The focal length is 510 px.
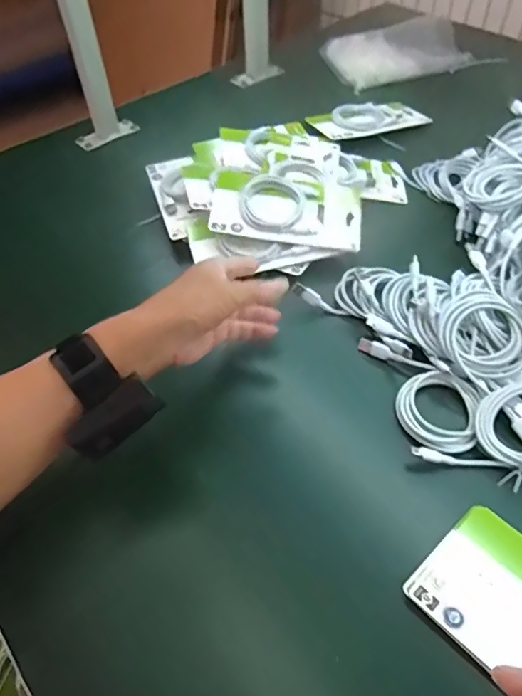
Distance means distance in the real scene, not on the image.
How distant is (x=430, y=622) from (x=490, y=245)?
15.36 inches

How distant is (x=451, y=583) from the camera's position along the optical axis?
1.246ft

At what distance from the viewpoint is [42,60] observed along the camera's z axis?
2.28 m

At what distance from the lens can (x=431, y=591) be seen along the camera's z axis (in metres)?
0.38

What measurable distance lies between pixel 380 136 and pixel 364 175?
10.4 cm

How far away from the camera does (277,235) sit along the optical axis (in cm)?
60.0

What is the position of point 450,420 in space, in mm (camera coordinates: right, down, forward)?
(185, 71, 502)

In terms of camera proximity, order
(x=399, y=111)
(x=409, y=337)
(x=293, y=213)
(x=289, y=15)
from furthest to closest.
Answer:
(x=289, y=15)
(x=399, y=111)
(x=293, y=213)
(x=409, y=337)

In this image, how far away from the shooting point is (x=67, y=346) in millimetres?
395

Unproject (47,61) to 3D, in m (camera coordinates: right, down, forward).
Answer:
(-0.928, -1.241, 2.265)

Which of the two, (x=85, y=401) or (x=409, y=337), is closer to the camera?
(x=85, y=401)

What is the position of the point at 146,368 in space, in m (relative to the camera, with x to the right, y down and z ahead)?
(-0.094, 0.017, 0.416)

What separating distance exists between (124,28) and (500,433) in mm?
1945

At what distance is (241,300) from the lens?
0.44 metres

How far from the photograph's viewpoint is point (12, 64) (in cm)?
228.2

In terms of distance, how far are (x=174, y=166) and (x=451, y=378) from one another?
0.48m

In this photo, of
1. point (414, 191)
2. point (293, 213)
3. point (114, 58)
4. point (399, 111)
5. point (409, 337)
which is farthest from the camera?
point (114, 58)

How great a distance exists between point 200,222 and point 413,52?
52.6 centimetres

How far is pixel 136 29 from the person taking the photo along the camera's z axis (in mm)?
1885

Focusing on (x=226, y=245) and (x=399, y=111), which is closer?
(x=226, y=245)

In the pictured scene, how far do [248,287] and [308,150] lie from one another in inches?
13.98

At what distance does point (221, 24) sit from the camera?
156.1 cm

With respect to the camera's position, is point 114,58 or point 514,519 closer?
point 514,519
